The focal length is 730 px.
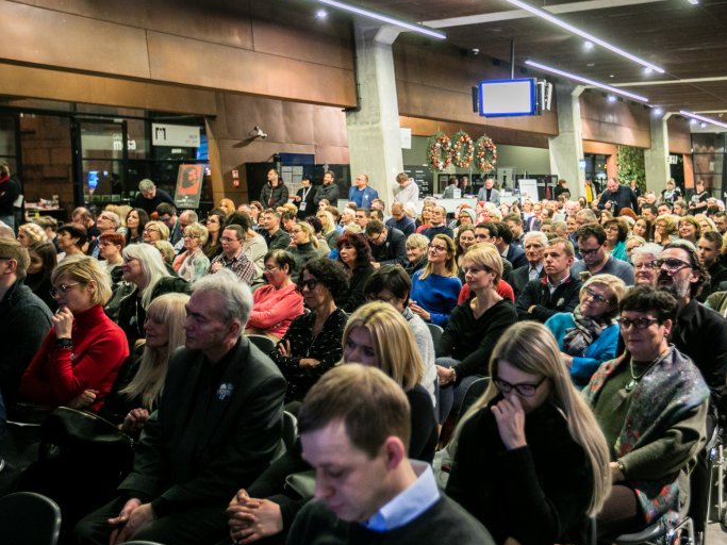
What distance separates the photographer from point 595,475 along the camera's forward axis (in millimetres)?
1994

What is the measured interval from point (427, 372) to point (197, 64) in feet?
24.5

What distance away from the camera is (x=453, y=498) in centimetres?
207

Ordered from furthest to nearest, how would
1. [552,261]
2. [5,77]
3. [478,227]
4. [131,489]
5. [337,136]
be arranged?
[337,136], [5,77], [478,227], [552,261], [131,489]

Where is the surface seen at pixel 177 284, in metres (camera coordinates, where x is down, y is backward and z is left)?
(0.08, -4.68, 1.17)

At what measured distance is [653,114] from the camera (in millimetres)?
25349

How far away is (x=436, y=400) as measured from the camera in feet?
11.9

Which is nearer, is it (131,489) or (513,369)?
(513,369)

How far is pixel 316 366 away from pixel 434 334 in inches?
46.4

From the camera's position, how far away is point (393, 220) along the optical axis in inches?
358

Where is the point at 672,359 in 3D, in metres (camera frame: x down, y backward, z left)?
(0.32, -2.63, -1.14)

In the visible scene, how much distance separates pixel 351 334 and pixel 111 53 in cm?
720

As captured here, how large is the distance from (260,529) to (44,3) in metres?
7.43

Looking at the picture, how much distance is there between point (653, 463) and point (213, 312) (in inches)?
63.8

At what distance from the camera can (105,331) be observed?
3.50 metres

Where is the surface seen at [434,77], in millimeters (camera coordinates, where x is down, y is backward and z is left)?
(-3811, -14171, -1394)

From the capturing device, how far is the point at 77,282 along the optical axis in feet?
11.3

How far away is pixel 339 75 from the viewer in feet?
39.3

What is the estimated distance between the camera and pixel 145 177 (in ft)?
41.3

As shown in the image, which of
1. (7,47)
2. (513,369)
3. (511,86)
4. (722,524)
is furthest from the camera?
(511,86)

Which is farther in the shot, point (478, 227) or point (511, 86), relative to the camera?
point (511, 86)

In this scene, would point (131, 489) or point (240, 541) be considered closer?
point (240, 541)

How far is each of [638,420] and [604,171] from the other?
24.6m
